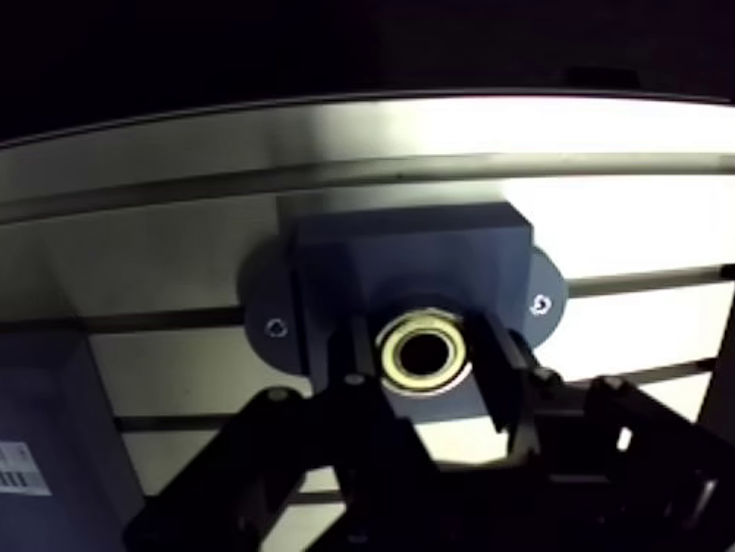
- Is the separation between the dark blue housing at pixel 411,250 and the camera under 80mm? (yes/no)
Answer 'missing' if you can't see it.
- no
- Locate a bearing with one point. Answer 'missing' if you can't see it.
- 429,354
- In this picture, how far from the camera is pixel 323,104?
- 175mm
